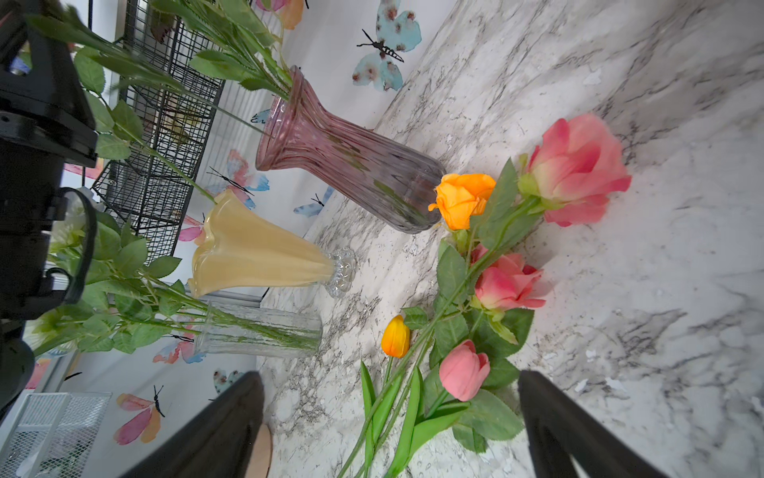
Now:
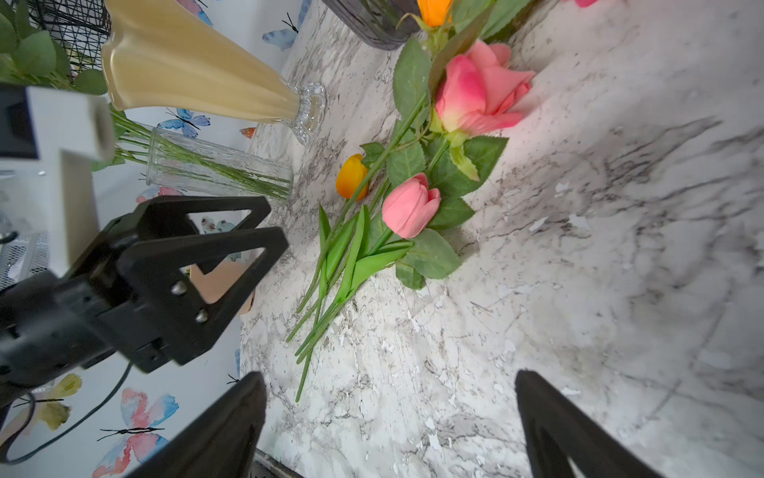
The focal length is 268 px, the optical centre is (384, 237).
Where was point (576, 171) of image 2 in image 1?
[598, 341]
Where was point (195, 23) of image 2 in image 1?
[265, 225]
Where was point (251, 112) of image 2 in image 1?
[298, 281]
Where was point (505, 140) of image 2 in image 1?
[532, 311]
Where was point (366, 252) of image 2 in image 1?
[423, 415]
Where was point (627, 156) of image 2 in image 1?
[632, 332]
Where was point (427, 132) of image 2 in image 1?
[469, 307]
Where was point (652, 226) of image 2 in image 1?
[675, 390]
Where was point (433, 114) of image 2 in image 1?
[473, 296]
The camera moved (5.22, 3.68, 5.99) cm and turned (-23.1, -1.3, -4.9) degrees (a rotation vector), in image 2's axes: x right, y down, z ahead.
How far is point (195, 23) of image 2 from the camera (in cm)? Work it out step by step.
Same point in image 1: (265, 225)
Lens distortion: small, but non-square pixels can throw off triangulation
Depth ≈ 29.5 cm
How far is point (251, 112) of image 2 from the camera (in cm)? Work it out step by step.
Same point in image 1: (298, 281)
Lens distortion: small, but non-square pixels can throw off triangulation
Depth ≈ 36.0 cm
